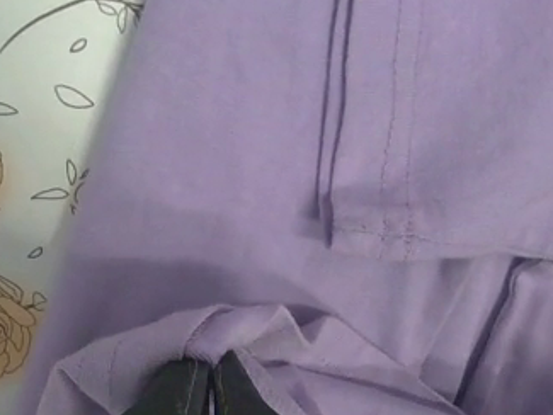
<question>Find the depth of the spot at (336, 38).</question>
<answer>About 16.7 cm</answer>
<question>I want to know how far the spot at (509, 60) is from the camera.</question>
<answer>About 18.3 cm</answer>
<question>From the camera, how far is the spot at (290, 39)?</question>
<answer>About 16.4 cm</answer>
